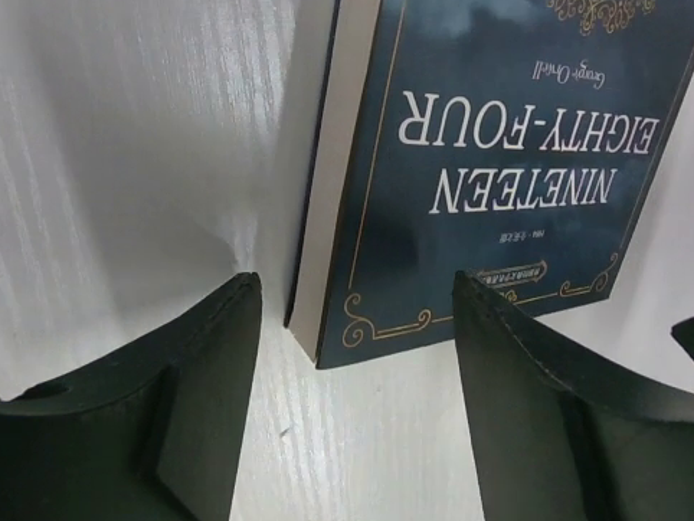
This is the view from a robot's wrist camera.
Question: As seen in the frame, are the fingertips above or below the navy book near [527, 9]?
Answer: below

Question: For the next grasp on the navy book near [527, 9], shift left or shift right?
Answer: right

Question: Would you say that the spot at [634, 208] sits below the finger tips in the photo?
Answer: no

